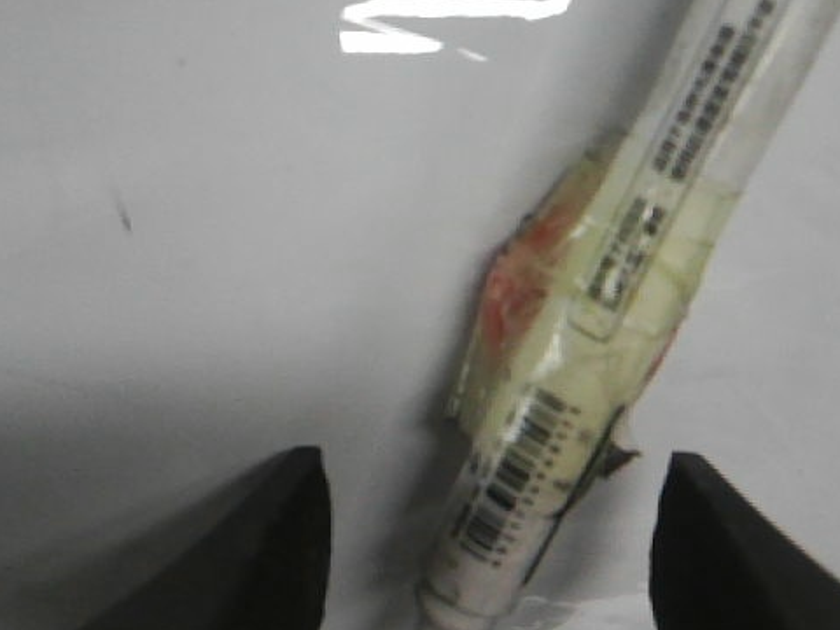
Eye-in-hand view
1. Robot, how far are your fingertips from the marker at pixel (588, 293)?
3.4 cm
